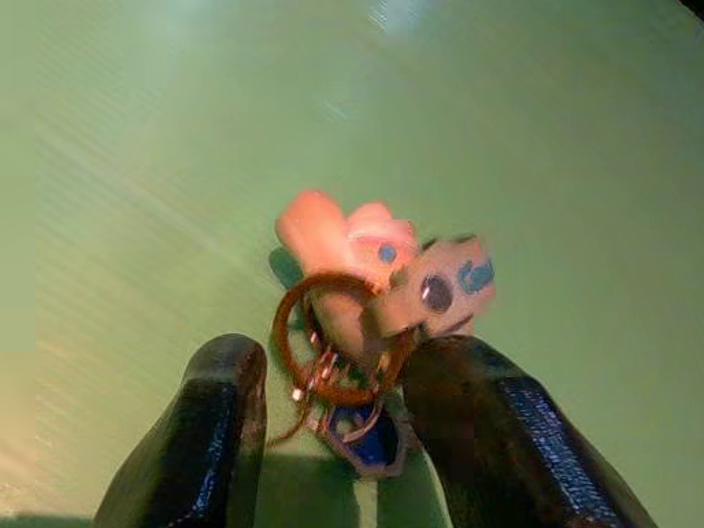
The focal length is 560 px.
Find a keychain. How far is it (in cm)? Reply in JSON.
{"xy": [375, 294], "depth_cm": 10.7}
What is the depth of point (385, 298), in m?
0.10
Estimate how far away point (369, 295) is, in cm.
10.9
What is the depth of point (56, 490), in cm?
9.1
